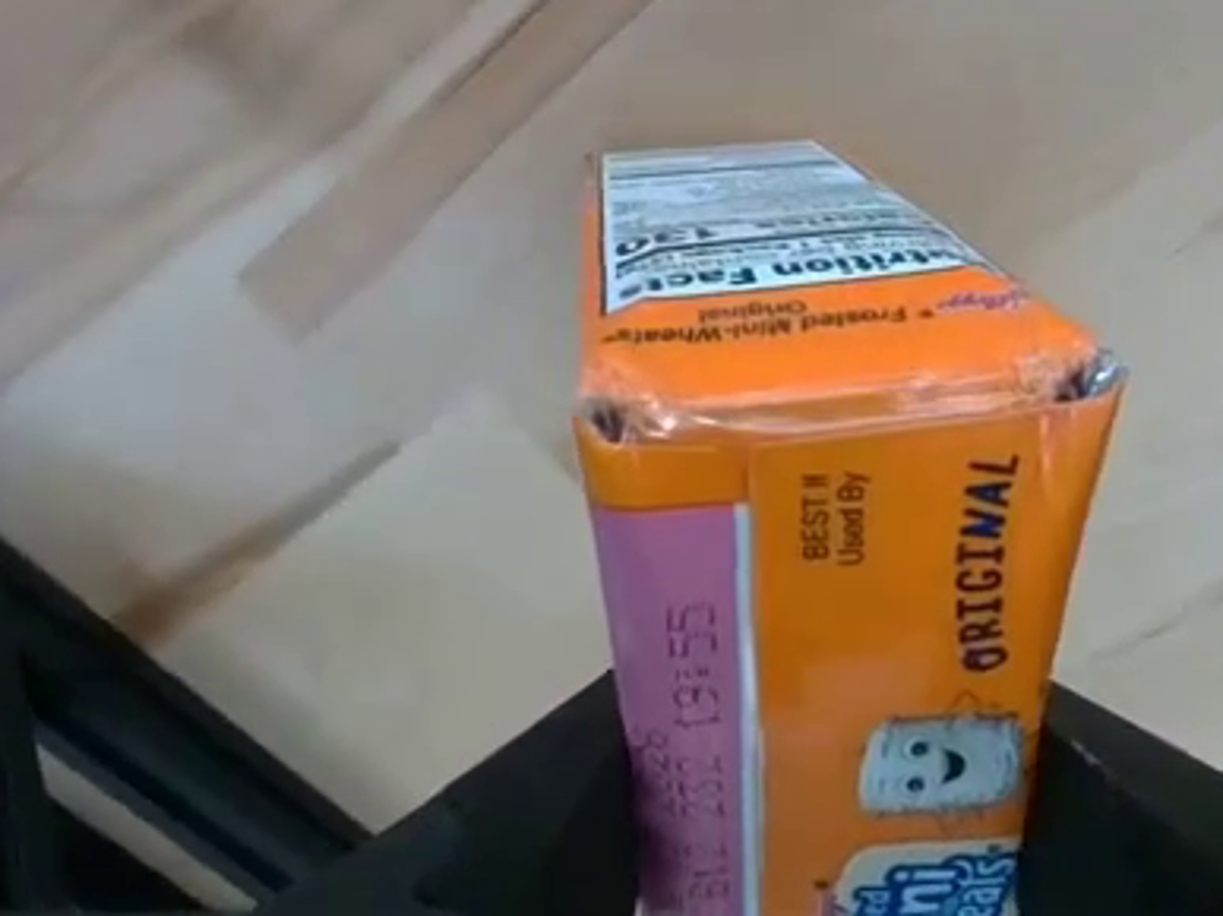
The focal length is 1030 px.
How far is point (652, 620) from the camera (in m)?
0.08
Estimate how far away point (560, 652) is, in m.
0.24
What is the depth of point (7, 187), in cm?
18.5
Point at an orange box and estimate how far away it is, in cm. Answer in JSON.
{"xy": [848, 405], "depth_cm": 7.5}
